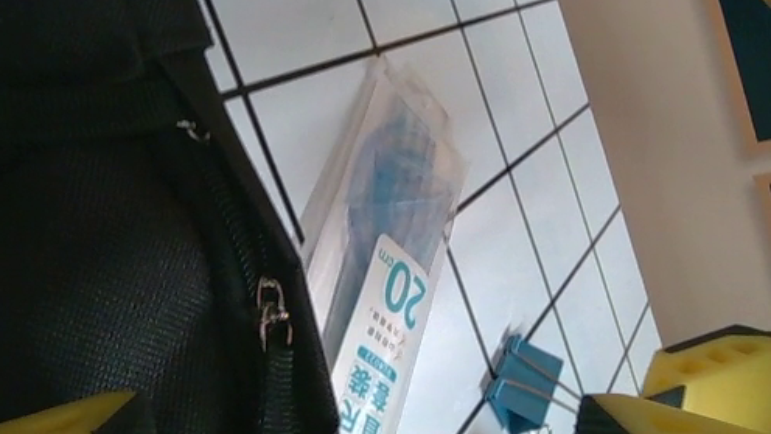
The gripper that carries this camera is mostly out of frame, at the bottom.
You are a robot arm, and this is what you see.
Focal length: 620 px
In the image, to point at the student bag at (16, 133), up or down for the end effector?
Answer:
Up.
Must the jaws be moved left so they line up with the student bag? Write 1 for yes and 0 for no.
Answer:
1
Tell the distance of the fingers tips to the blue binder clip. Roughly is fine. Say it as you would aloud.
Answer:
Twenty-eight centimetres.
